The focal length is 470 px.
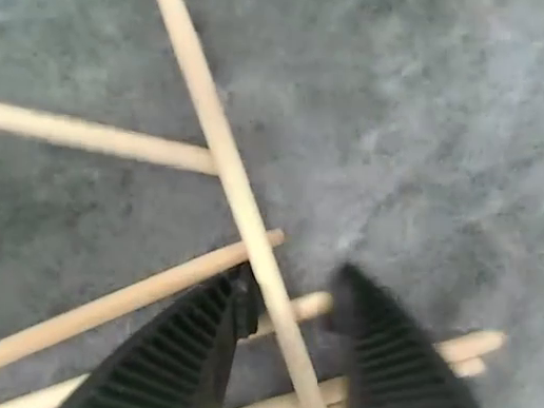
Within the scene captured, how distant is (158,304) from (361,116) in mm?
70

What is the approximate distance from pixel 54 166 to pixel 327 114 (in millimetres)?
67

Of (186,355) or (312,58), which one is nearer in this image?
(186,355)

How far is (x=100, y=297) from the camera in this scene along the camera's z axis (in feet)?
0.391

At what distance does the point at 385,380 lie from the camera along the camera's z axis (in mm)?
88

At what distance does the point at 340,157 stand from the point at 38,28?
0.077m

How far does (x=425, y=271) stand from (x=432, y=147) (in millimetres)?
33

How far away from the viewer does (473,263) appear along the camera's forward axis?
0.418 feet

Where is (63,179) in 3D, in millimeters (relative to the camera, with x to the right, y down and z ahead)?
(-49, -6, 116)

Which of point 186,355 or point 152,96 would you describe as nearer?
point 186,355

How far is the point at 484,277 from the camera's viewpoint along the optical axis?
128mm

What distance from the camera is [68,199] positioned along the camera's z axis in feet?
0.382

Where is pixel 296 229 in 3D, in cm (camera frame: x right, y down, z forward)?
(0.6, 0.7, 12.2)

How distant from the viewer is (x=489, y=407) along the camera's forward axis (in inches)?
5.18

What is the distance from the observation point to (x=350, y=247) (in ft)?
0.406

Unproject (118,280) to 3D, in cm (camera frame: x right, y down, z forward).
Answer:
(-3.8, 1.9, 11.9)

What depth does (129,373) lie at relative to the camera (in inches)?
3.54

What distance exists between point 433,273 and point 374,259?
0.056 feet

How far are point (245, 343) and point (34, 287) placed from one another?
0.053 meters

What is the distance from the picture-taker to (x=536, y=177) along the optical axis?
0.417 feet
